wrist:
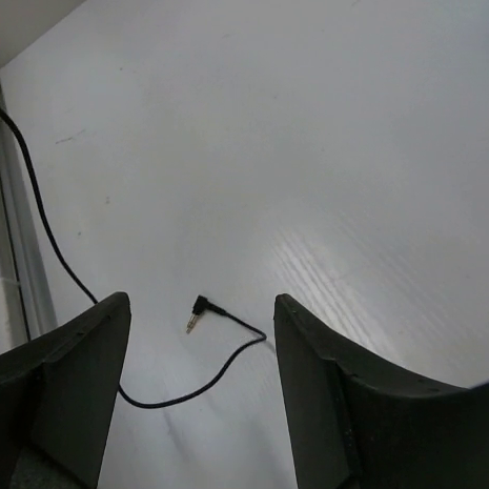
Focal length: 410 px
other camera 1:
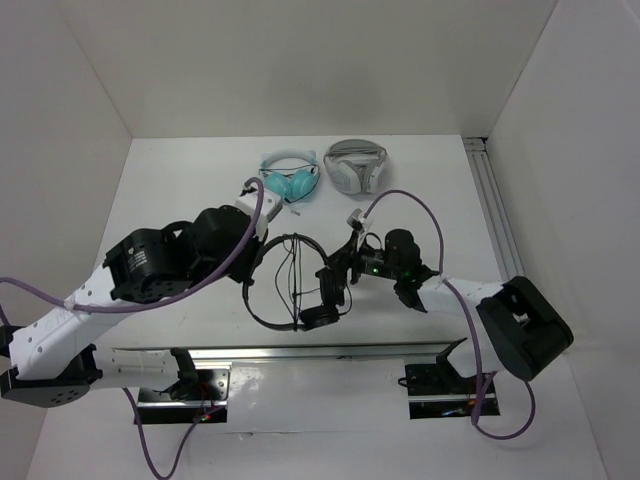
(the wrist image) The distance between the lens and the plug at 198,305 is 12 inches.
